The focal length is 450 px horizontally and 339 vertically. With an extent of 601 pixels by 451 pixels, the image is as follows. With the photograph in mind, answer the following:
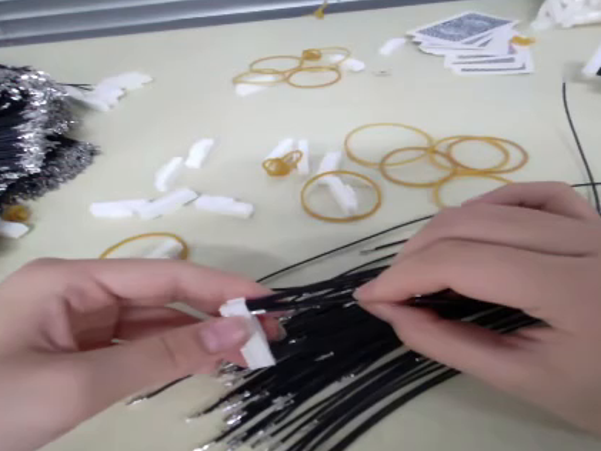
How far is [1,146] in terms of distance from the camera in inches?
10.12

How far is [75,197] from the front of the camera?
0.860ft

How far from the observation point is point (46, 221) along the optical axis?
0.809 feet

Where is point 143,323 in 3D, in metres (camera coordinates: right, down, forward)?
(-0.057, 0.047, 0.161)

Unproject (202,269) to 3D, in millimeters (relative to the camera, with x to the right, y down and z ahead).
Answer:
(-31, 19, 143)

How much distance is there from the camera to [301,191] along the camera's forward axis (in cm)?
24.1

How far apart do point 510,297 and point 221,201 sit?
0.547 feet

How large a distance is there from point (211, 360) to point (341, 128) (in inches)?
8.43

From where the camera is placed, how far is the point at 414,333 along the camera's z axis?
132 mm

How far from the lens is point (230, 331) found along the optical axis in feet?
0.449

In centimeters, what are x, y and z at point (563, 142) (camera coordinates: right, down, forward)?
(14.9, -6.2, 25.4)

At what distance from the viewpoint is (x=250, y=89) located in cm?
34.5

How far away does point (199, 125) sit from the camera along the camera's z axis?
311 mm

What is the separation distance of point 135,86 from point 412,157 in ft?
0.787

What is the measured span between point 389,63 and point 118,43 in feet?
0.883

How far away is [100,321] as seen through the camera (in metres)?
0.153

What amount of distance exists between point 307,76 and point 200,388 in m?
0.303
